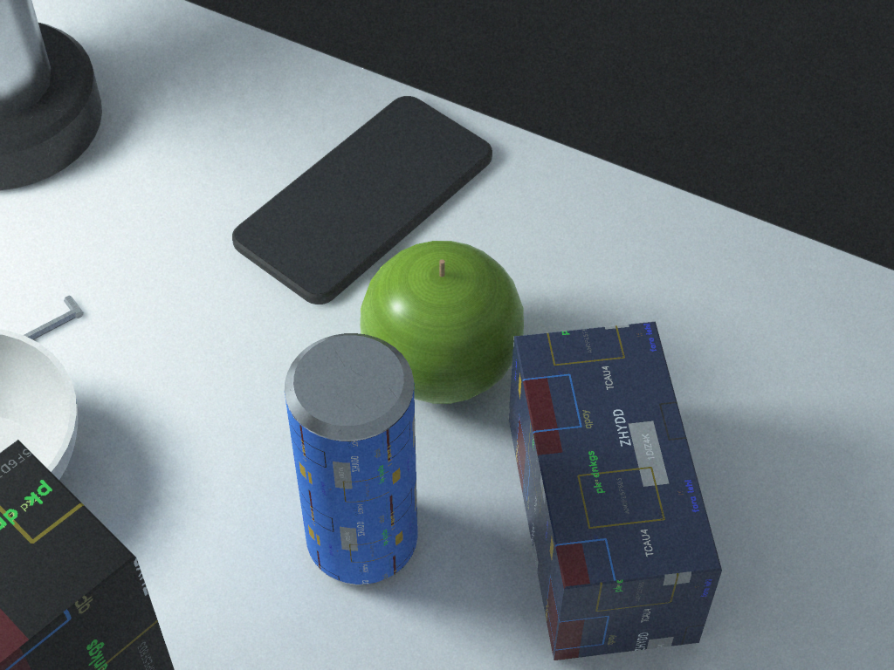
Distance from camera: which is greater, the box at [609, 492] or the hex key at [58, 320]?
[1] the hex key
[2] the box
[1] the hex key
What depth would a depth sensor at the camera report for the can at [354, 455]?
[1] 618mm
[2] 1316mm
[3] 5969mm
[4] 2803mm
[1] 618mm
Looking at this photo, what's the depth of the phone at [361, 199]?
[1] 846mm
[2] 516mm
[1] 846mm
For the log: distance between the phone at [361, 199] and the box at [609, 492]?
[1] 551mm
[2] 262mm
[2] 262mm
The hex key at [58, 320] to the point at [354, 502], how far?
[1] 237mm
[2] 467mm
[1] 237mm
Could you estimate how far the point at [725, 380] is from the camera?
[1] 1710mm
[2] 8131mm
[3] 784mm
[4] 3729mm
[3] 784mm
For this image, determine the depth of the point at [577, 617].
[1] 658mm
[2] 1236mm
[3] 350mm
[1] 658mm
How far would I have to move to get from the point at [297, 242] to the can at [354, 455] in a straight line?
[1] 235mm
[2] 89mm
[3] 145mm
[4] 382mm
[1] 235mm
